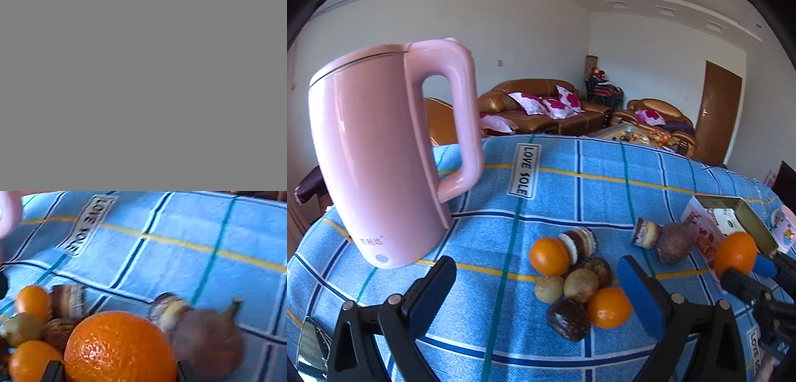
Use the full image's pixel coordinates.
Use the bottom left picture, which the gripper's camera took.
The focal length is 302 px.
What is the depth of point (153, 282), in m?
0.293
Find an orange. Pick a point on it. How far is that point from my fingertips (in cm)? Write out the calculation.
Where the fingertips would meet: at (119, 373), depth ≈ 12.9 cm
Orange: at (121, 368), depth ≈ 10.1 cm
Forward = object depth - fingertip depth = 10.1 - 12.9 = -2.8 cm
Right of the fingertips ≈ 0.1 cm
Down from the fingertips ≈ -1.0 cm
Distance = √(forward² + right² + down²) = √((-2.8)² + 0.1² + (-1.0)²) = 3.0 cm
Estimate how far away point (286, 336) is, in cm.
22.0
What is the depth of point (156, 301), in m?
0.231
